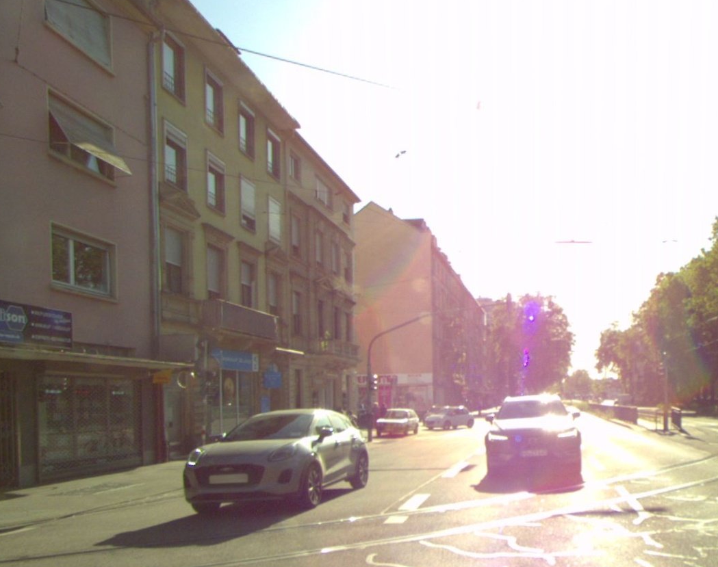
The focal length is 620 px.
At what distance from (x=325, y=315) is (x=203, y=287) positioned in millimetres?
11351

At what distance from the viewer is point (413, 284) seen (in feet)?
217

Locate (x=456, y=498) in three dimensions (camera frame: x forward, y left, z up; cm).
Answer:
(1005, -162, -357)

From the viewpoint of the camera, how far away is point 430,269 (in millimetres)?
65732

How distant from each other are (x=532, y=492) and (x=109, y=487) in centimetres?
1008

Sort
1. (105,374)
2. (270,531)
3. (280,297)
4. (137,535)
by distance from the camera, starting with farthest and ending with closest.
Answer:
(280,297)
(105,374)
(137,535)
(270,531)

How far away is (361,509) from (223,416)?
15.3m

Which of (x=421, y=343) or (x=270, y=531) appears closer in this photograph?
(x=270, y=531)

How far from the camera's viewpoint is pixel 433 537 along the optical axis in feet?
24.0

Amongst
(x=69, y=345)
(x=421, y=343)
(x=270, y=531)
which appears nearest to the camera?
(x=270, y=531)

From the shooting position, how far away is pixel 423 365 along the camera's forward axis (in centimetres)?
6438

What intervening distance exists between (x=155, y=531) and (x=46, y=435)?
8253 millimetres

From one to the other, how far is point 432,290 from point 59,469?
168 feet

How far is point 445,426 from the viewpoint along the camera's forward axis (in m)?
40.0

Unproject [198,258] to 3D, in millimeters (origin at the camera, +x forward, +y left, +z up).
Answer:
(23416, 4934, 616)

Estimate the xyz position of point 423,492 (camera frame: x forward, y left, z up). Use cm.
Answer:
(1110, -118, -380)

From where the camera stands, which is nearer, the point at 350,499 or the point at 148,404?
the point at 350,499

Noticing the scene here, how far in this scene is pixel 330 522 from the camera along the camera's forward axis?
8475mm

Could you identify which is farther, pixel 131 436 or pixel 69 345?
pixel 131 436

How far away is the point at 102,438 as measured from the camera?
17849 millimetres

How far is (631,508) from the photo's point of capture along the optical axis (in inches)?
304

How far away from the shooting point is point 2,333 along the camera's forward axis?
14.0m

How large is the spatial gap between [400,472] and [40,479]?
7.99 meters
